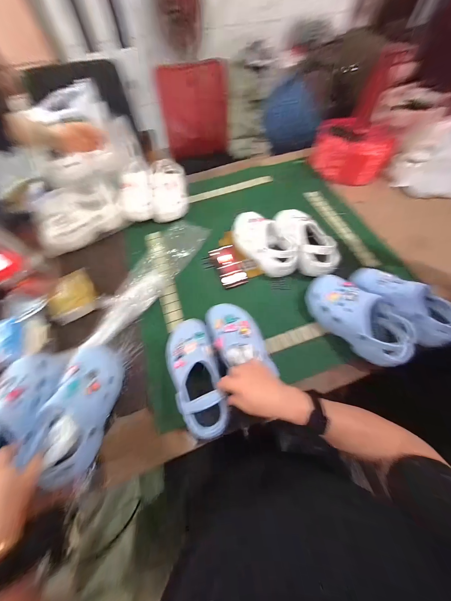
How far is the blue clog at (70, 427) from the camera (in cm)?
44.9
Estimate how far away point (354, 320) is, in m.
0.475
